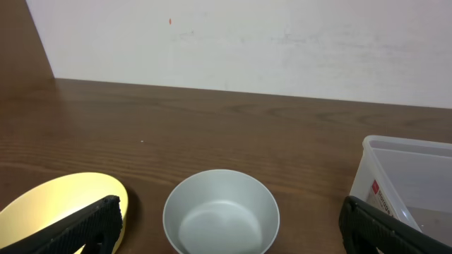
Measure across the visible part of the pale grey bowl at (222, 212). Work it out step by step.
Actual size ≈ 12.1 cm
Edges: (163, 211), (278, 211)
Size in the image = 278 - 163 = 115 px
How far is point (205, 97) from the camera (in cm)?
58.3
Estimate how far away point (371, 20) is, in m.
0.492
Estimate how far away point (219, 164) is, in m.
0.367
